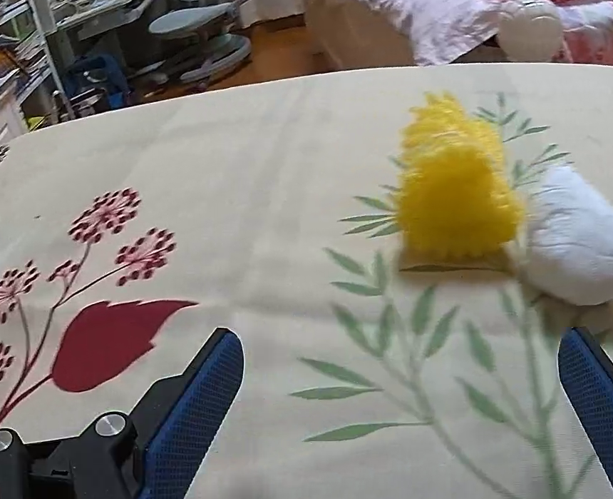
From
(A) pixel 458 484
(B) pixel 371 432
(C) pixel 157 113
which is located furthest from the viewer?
(C) pixel 157 113

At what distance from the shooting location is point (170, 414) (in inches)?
3.40

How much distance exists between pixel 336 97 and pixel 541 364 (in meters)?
0.253

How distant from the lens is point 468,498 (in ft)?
0.382

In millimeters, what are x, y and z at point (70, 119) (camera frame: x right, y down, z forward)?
(-909, -451, 1435)

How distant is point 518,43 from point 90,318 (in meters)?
0.559

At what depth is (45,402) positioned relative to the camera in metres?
0.177

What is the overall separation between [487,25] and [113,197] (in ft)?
1.714

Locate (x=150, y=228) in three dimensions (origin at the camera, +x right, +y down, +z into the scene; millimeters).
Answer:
(-95, -11, 255)

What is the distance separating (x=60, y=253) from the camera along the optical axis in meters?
0.259

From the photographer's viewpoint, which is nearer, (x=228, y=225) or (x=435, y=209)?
(x=435, y=209)

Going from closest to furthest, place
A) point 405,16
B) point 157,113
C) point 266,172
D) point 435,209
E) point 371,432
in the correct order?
point 371,432
point 435,209
point 266,172
point 157,113
point 405,16

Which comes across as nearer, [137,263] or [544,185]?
[544,185]

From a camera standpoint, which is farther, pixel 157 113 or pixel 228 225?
pixel 157 113

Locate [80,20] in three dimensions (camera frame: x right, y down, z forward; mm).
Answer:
(-1100, -986, 1631)

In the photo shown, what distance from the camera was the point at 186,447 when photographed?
0.087 m

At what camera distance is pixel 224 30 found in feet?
7.532

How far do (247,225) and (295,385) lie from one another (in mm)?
101

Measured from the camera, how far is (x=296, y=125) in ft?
1.002

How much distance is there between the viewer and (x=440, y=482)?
0.403 feet

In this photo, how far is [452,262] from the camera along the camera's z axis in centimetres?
18.5

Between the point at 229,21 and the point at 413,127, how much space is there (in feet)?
7.506

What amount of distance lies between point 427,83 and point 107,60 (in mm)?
1896
